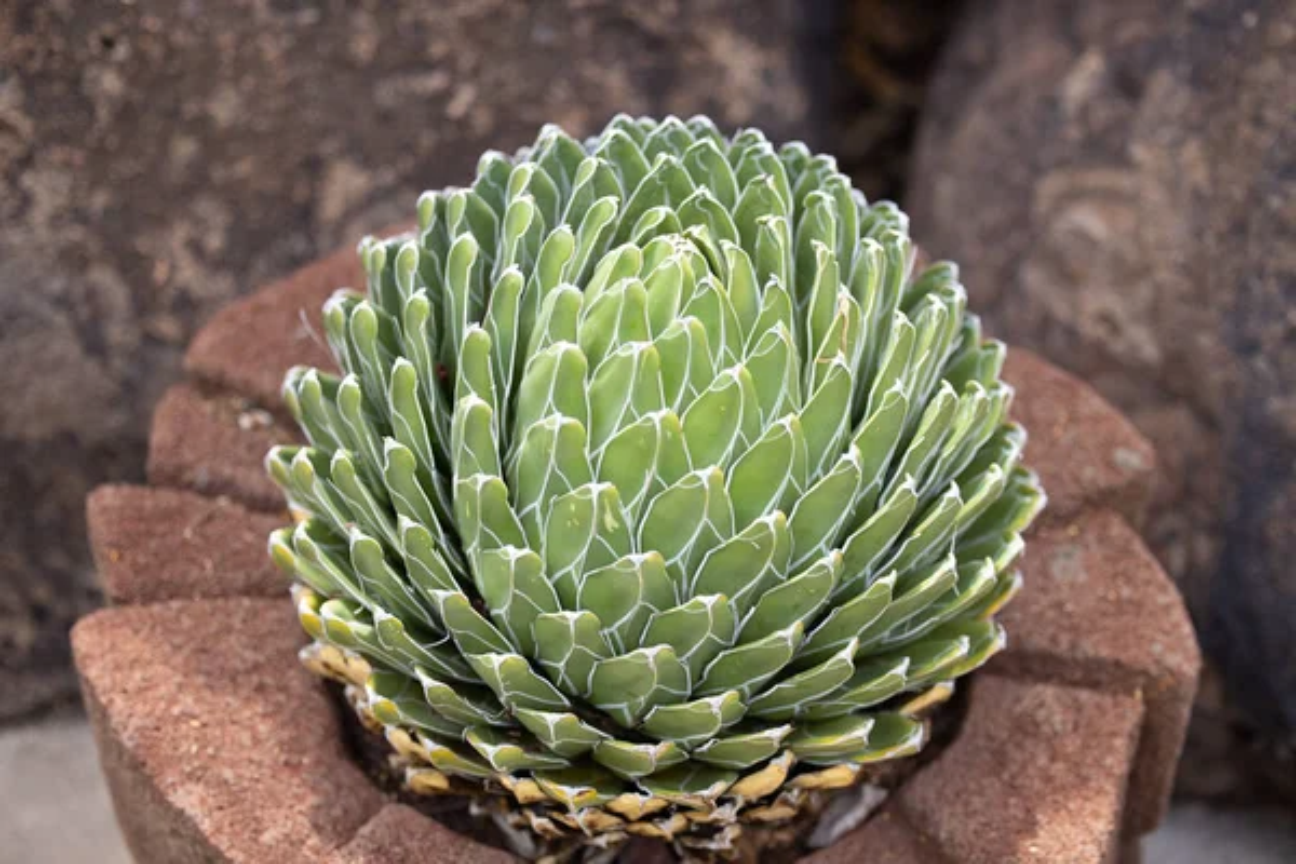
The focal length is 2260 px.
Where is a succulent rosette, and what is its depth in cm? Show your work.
Pixel: (651, 487)
Endpoints: (275, 558), (1007, 409)
Span in pixels = √((1007 − 275)² + (558 − 409)²) = 747 px
Real span ≈ 28.5 cm
Depth = focal length × real span ÷ span in pixels = 2260 × 28.5 ÷ 747 = 86.2 cm
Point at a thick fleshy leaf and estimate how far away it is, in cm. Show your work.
Pixel: (584, 536)
Endpoints: (558, 595), (605, 484)
Span in pixels = √((605 − 558)² + (595 − 484)²) = 121 px
Real span ≈ 4.4 cm
Depth = focal length × real span ÷ span in pixels = 2260 × 4.4 ÷ 121 = 82.2 cm
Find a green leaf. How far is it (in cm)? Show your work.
Pixel: (547, 471)
Endpoints: (528, 543), (567, 417)
Span in pixels = √((567 − 528)² + (543 − 417)²) = 132 px
Real span ≈ 4.8 cm
Depth = focal length × real span ÷ span in pixels = 2260 × 4.8 ÷ 132 = 82.2 cm
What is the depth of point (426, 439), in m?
0.867
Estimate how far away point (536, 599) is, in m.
0.836
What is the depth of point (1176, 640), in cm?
100.9
